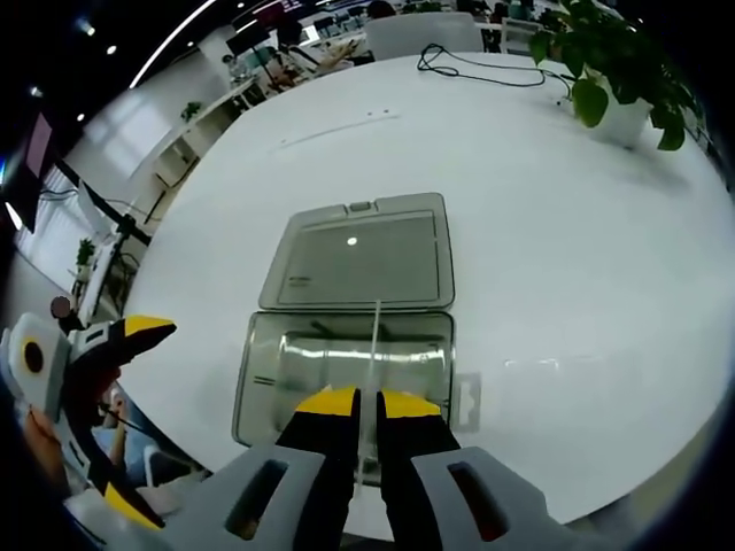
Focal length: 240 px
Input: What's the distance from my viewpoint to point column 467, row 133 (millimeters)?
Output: 287
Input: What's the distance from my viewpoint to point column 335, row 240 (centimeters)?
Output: 23.0
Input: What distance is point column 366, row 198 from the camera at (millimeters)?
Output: 276
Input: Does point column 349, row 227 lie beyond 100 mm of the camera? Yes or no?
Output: Yes
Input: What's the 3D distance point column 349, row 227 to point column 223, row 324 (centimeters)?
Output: 19.3
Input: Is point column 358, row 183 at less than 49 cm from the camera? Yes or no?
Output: Yes
